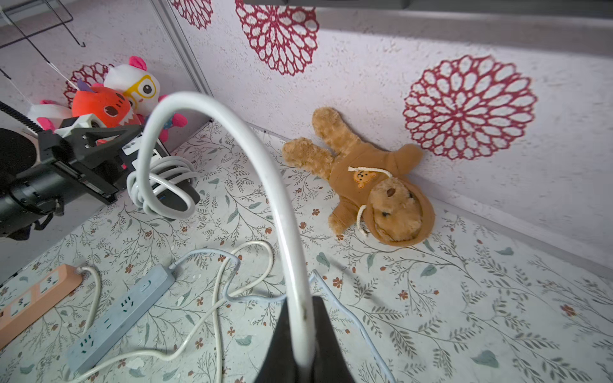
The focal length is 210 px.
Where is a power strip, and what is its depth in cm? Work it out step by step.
Pixel: (86, 353)
Edges: (108, 309), (129, 328)
Apparent size = √((129 - 108)² + (328 - 309)²) = 28 px
Physical size ≈ 5.1 cm
Distance = focal length × physical size / apparent size = 210 × 5.1 / 28 = 38.2 cm
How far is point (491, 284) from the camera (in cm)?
34.6
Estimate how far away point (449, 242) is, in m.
0.394
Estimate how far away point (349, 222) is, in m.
0.414
